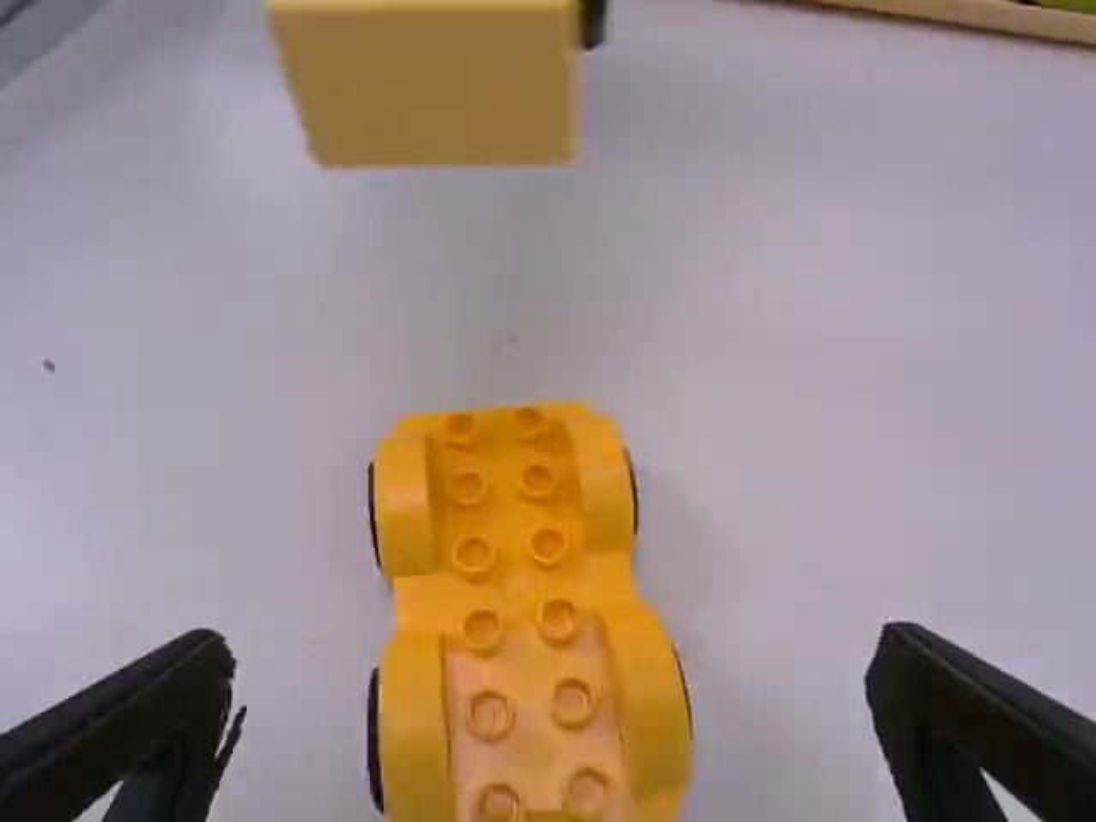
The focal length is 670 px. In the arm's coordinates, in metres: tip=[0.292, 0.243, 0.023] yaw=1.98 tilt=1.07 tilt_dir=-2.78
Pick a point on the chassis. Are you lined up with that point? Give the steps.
Chassis: pixel (514, 600)
Spot straight below the gripper: (540, 719)
Offset right in the image ~ -0.005 m
Offset up in the image ~ 0.024 m
Image right, in the arm's axes = (cos(yaw), sin(yaw)) = (cos(1.98), sin(1.98)) = (-0.398, 0.917)
Image up, in the arm's axes = (-sin(yaw), cos(yaw)) = (-0.917, -0.398)
Move = offset right * image right + offset up * image up = -0.005 * (-0.398, 0.917) + 0.024 * (-0.917, -0.398) = (-0.020, -0.014) m
Target = tip + move = (0.292, 0.243) + (-0.020, -0.014) = (0.272, 0.229) m
Length of the move = sqrt((-0.020)**2 + (-0.014)**2) = 0.024 m
Lined up (within 0.02 m)? 0.024 >= 0.02, so no
